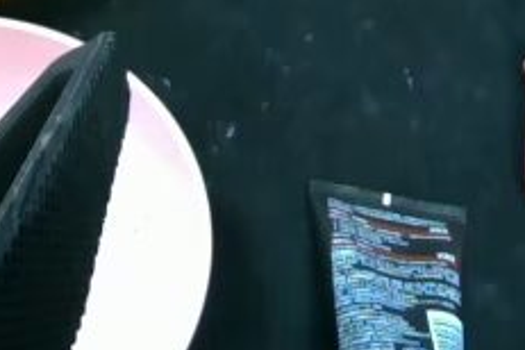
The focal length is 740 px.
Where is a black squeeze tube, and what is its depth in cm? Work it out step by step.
Position in the image: (389, 237)
Opposite edges: (337, 326), (462, 326)
Size in pixels = 462 - 337 = 125 px
Physical size ~ 5.1 cm
Distance = focal length * physical size / size in pixels = 740 * 5.1 / 125 = 30.2 cm
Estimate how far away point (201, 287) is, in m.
0.227
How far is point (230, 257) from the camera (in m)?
0.299
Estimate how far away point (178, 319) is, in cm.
22.9
